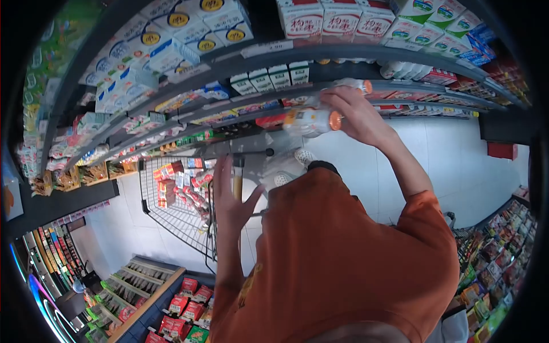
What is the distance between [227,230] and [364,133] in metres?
0.326

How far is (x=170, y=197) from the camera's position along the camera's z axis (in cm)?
106.2

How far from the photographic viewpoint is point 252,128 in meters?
1.298

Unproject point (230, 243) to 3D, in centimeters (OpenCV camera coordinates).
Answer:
(-9.0, 14.6, 35.6)

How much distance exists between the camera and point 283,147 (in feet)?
4.478

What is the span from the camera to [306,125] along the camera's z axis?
0.964ft

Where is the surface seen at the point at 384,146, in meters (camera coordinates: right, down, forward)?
(0.208, -0.054, 0.277)

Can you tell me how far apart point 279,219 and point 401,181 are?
29.1 centimetres

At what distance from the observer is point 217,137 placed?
122.7 cm

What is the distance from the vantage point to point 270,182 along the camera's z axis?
1.454 meters

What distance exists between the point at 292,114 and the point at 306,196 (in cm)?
21.1

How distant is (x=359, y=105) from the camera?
0.259m

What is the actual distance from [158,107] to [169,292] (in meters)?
1.825

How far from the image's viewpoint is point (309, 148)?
1342 mm

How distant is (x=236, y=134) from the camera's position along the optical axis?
4.254ft

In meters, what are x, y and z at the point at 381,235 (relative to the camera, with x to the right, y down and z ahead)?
(0.173, 0.095, 0.229)
